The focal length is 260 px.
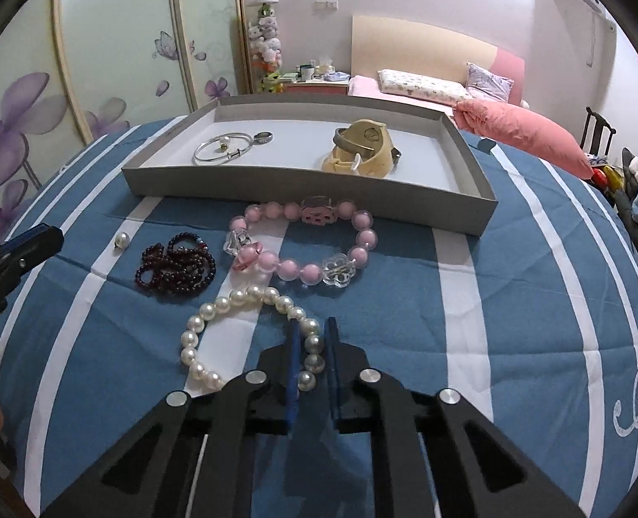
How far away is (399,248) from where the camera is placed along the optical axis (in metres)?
0.166

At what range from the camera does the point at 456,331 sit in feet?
0.417

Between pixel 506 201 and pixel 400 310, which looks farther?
pixel 506 201

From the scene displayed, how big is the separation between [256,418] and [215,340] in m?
0.074

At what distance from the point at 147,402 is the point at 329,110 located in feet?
1.177

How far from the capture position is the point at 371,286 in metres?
0.148

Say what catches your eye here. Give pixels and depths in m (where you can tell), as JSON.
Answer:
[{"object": "pink bead bracelet", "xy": [300, 246]}, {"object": "grey tray", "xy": [296, 187], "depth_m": 0.174}, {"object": "silver bangle", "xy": [223, 147]}, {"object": "ring", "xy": [263, 137]}, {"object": "dark red bead bracelet", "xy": [174, 265]}, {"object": "white pearl bracelet", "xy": [246, 338]}]

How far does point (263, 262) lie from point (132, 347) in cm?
9.8

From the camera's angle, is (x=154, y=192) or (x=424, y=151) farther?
(x=424, y=151)

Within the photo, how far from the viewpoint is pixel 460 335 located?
4.94 inches

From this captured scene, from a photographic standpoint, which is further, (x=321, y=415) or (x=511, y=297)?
(x=511, y=297)

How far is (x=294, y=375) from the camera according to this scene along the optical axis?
0.082 meters

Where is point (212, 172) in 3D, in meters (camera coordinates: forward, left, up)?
(0.177, 0.080, 0.066)

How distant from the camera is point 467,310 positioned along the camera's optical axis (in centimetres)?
13.6

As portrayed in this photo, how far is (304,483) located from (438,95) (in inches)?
73.89

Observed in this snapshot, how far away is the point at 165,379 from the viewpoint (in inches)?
4.30

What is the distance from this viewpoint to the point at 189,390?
0.107 meters

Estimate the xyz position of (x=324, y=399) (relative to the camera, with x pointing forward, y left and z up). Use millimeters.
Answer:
(108, -3, -65)
